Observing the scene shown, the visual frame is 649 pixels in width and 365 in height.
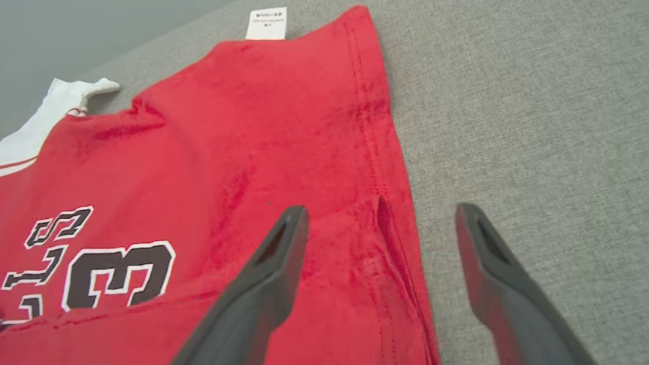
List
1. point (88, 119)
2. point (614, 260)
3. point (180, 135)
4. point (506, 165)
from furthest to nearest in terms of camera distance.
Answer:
point (88, 119), point (180, 135), point (506, 165), point (614, 260)

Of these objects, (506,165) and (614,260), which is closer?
(614,260)

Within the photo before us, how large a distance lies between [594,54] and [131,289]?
28.4cm

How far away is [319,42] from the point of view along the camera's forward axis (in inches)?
9.34

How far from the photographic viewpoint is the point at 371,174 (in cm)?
19.0

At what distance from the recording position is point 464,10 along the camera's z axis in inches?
8.89

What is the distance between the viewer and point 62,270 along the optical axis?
0.824 feet

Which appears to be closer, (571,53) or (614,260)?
(614,260)

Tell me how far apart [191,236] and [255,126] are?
7.5 centimetres

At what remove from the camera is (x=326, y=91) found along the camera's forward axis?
216 millimetres

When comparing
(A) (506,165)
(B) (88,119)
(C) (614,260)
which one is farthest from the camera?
(B) (88,119)

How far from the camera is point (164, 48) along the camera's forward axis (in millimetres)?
377

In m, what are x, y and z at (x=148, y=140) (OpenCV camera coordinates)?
(-0.126, -0.030, 0.282)

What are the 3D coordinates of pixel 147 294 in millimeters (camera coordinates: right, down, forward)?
(-97, 62, 216)

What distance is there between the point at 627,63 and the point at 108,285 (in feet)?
1.020

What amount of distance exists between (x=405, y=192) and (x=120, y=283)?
6.89 inches

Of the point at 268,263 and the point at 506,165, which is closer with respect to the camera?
the point at 268,263

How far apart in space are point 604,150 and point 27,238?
0.370m

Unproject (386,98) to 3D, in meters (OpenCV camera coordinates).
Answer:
(0.035, -0.047, 0.205)

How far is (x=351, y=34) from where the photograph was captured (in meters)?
0.229

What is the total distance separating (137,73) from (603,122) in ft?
1.235

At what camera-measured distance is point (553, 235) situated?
0.147 meters

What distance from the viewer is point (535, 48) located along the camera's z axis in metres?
0.191
